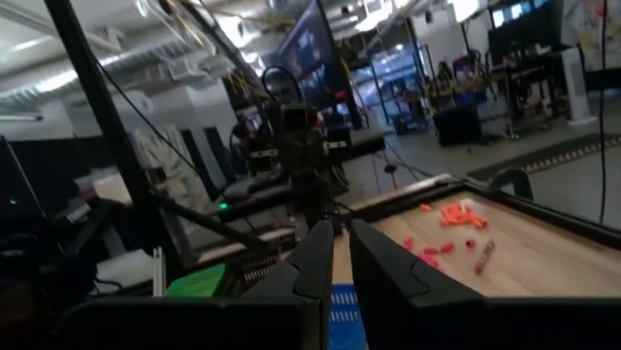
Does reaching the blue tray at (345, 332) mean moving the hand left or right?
It's right for the blue tray at (345, 332).

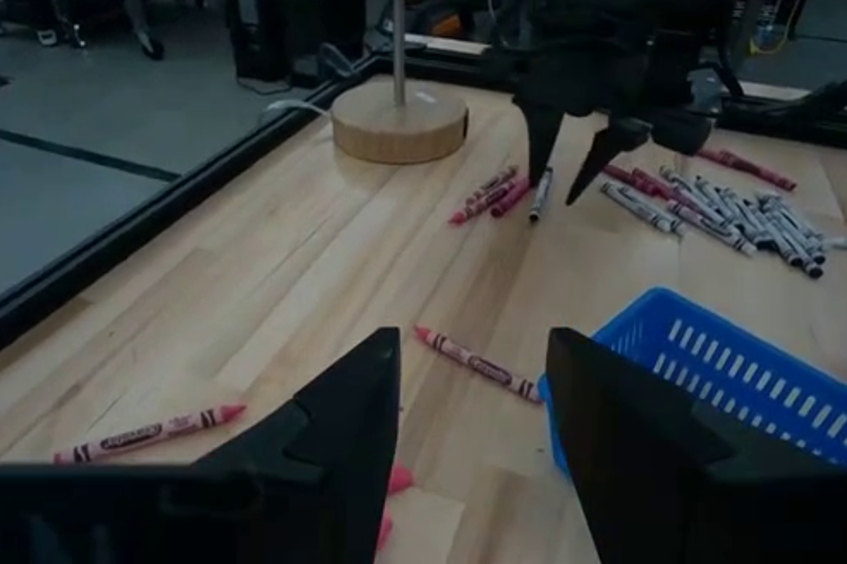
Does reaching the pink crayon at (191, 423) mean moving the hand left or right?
It's left for the pink crayon at (191, 423).

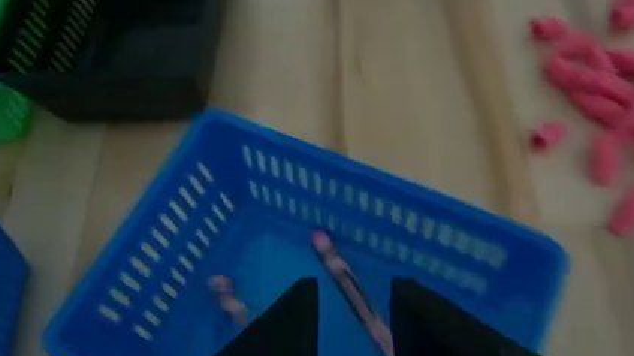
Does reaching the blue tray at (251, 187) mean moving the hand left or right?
It's left for the blue tray at (251, 187).

